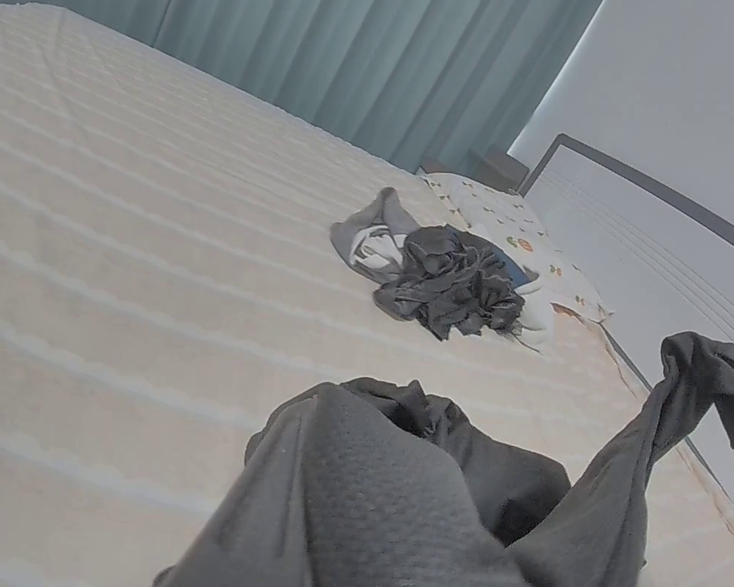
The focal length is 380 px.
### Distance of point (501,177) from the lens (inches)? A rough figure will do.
63 in from the camera.

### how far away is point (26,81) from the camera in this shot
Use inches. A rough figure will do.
Approximately 17 in.

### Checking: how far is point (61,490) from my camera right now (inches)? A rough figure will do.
Estimated at 7 in.

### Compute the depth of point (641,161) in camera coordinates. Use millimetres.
Maybe 1053 mm.

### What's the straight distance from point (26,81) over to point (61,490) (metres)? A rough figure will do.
Around 0.67 m.

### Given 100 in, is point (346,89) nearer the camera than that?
Yes.

